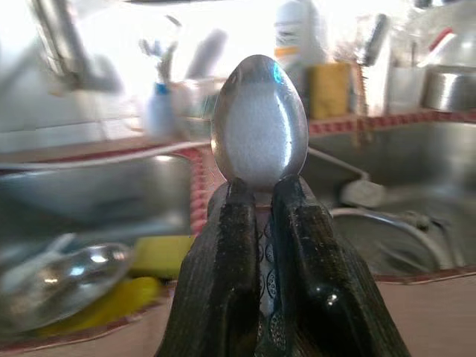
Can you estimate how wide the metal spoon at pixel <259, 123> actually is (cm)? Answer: 3.5 cm.
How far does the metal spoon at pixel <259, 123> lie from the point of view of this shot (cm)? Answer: 10.7 cm.
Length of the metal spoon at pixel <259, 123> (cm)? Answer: 5.2 cm.
